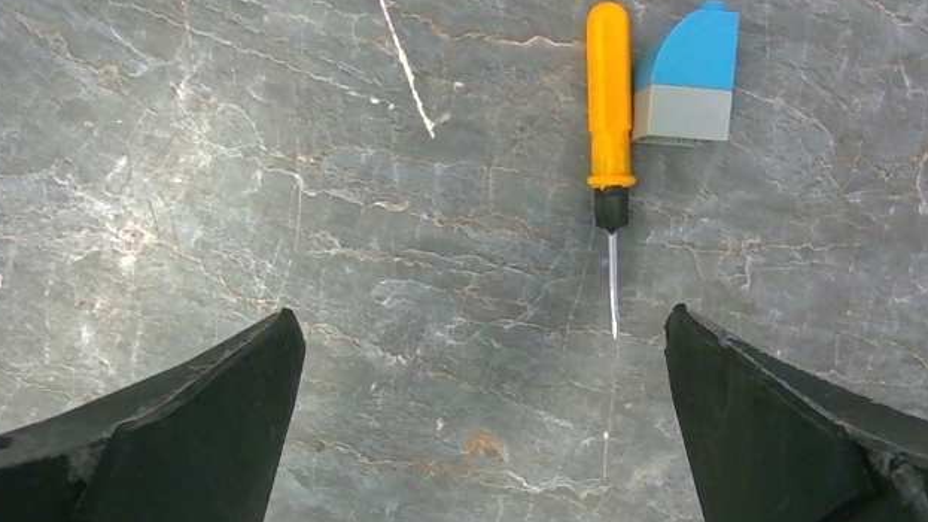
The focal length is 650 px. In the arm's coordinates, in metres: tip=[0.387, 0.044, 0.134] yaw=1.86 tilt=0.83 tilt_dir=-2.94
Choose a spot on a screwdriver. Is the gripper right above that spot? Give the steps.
Screwdriver: at (611, 179)
Going straight down, the gripper lands at: (459, 274)
Gap right in the image ≈ 0.059 m
Gap up in the image ≈ 0.039 m
Image right, in the arm's axes = (cos(yaw), sin(yaw)) = (cos(1.86), sin(1.86)) = (-0.285, 0.958)
Image up, in the arm's axes = (-sin(yaw), cos(yaw)) = (-0.958, -0.285)
Move = gap right · image right + gap up · image up = 0.059 · (-0.285, 0.958) + 0.039 · (-0.958, -0.285) = (-0.054, 0.045) m
New position = tip + move = (0.387, 0.044) + (-0.054, 0.045) = (0.333, 0.089) m
Distance to move = √((-0.054)² + 0.045²) = 0.070 m
Lined up (within 0.02 m)? 0.070 ≥ 0.02, so no
